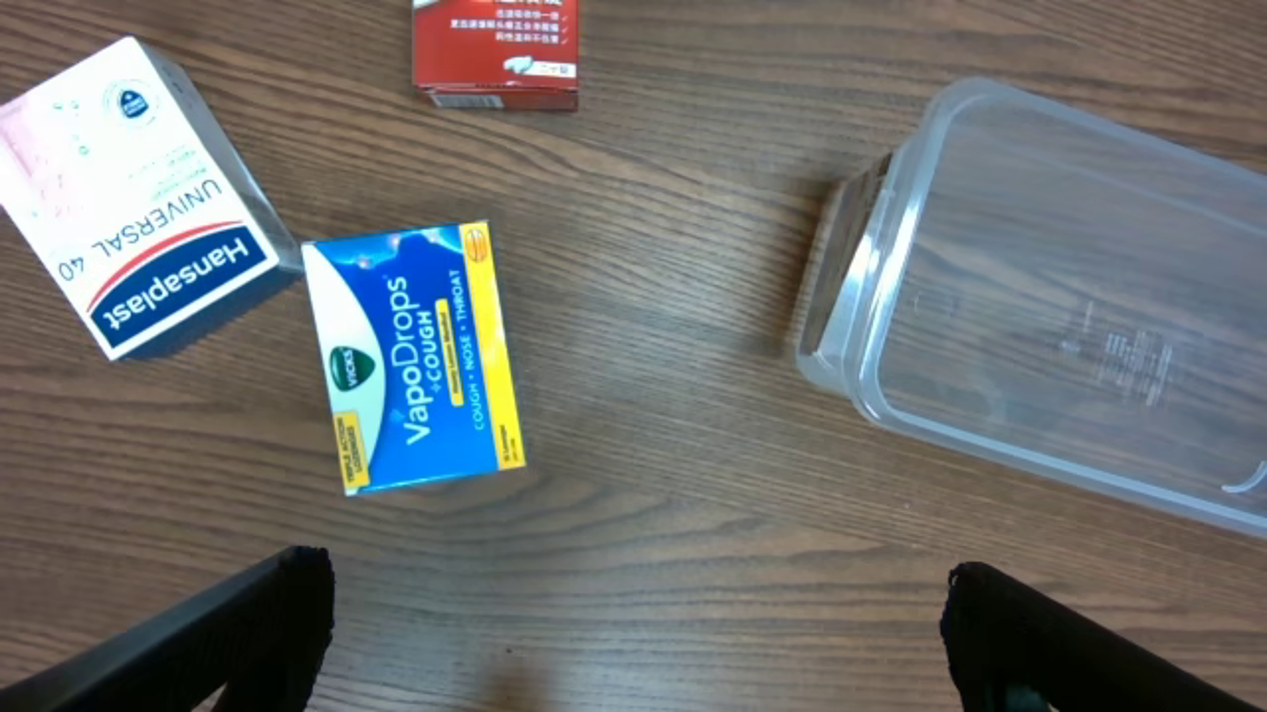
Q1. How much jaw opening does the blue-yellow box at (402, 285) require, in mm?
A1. 77 mm

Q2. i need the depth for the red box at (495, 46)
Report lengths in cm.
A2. 27.5 cm

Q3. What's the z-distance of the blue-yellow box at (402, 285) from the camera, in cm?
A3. 27.9 cm

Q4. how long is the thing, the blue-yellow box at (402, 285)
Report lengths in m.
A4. 0.110 m

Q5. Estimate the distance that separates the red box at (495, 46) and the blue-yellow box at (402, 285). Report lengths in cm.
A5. 11.1 cm

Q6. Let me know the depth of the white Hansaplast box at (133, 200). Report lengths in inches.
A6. 10.1 in

